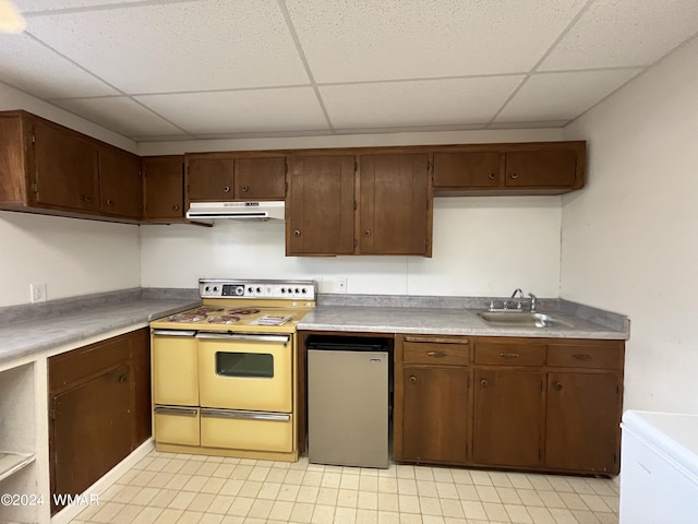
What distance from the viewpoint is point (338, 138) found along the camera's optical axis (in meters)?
2.55

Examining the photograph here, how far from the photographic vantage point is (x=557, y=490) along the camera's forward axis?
70.9 inches

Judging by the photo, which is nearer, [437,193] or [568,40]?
[568,40]

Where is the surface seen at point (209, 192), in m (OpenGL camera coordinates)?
(-1.05, 0.53, -2.37)

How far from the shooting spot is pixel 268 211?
7.45ft

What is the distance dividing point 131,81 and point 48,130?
556mm

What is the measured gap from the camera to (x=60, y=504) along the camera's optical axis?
5.03 ft

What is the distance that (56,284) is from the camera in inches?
81.4

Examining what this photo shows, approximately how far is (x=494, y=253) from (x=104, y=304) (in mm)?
3079

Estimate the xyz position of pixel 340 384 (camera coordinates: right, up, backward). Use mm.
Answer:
(-52, -776, -1975)

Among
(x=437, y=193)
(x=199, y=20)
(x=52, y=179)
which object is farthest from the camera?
(x=437, y=193)

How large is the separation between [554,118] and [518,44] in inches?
42.7

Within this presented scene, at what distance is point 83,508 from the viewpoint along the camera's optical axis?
1.65 m

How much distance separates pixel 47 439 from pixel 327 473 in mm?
1456

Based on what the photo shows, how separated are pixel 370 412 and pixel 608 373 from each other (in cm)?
141

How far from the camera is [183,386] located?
2.10 m

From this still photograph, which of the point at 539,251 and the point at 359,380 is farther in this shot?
the point at 539,251

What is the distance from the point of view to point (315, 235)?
7.60 ft

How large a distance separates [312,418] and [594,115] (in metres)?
2.69

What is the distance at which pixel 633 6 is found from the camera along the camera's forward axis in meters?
1.18

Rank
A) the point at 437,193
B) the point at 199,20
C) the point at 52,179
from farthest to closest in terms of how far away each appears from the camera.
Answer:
the point at 437,193 > the point at 52,179 > the point at 199,20

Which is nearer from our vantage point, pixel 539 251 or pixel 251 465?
pixel 251 465

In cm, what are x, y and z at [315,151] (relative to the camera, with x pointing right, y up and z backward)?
(-24, 81, -227)
